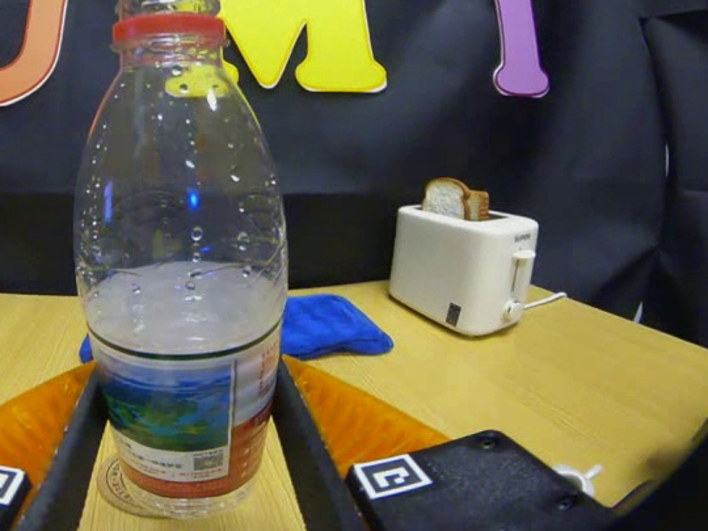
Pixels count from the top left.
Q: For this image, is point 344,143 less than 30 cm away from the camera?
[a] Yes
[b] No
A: b
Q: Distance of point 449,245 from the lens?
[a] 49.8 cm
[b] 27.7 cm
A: a
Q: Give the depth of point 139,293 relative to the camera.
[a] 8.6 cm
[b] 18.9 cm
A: a
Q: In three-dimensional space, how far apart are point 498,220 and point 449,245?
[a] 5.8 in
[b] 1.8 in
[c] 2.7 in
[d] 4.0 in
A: c
